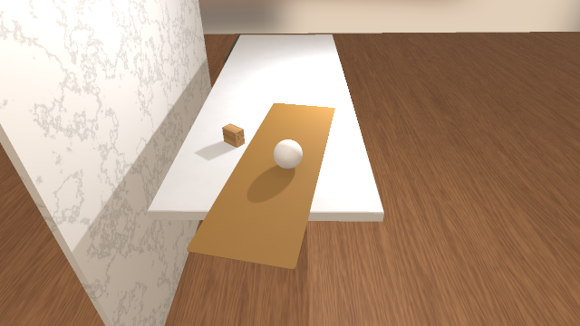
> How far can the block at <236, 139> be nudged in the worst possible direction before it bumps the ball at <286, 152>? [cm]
13
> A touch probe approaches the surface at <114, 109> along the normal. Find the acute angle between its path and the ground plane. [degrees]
0
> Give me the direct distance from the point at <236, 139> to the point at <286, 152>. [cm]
19
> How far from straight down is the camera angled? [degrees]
55
